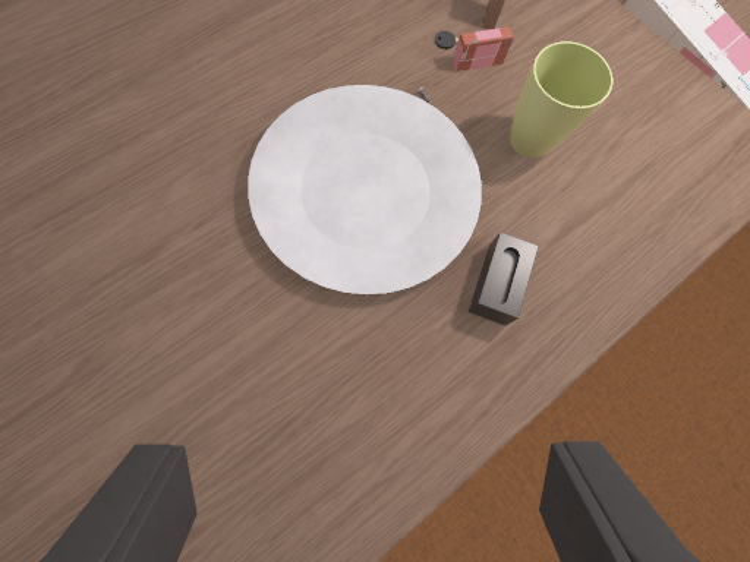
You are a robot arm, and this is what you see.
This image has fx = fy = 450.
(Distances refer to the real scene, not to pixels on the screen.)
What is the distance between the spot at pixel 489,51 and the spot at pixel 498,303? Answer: 11 inches
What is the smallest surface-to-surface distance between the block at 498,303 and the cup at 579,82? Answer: 4 inches
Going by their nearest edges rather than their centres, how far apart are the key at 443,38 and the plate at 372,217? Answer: 3 inches
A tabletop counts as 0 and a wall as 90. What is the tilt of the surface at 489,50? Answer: 90 deg
